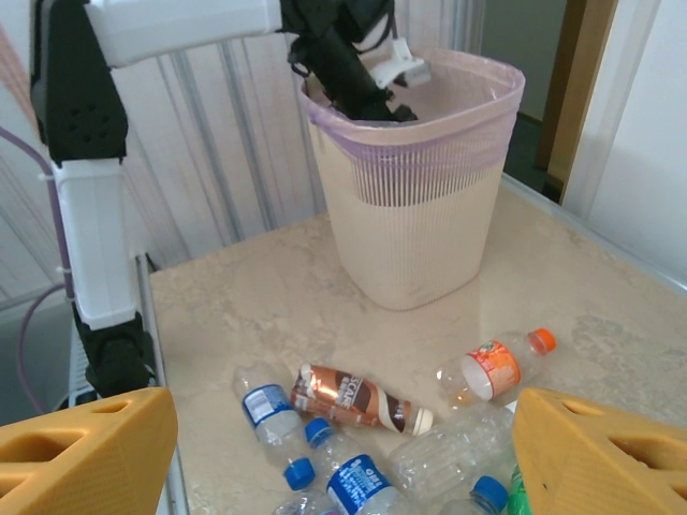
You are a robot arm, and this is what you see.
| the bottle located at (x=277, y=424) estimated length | 16 cm |
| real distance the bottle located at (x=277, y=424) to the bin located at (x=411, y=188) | 31 cm |
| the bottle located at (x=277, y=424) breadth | 5 cm |
